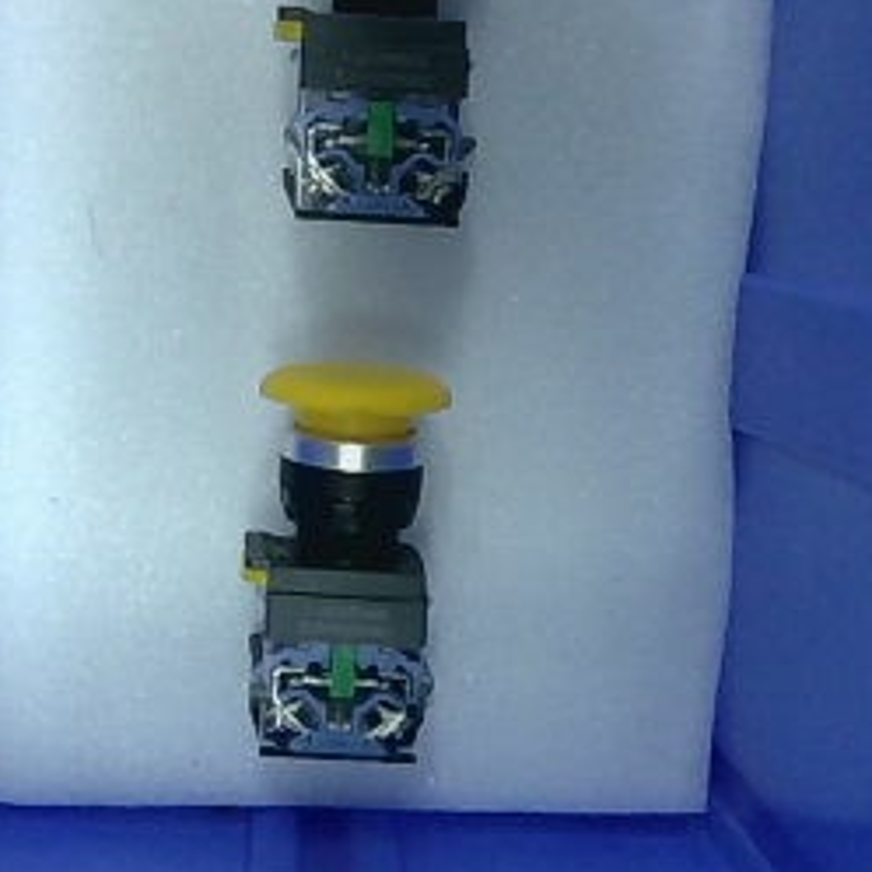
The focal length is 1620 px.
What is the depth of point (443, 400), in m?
0.33
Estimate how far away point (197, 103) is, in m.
0.34
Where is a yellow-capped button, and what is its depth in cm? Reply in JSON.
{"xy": [344, 397], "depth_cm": 32.0}
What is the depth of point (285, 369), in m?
0.34
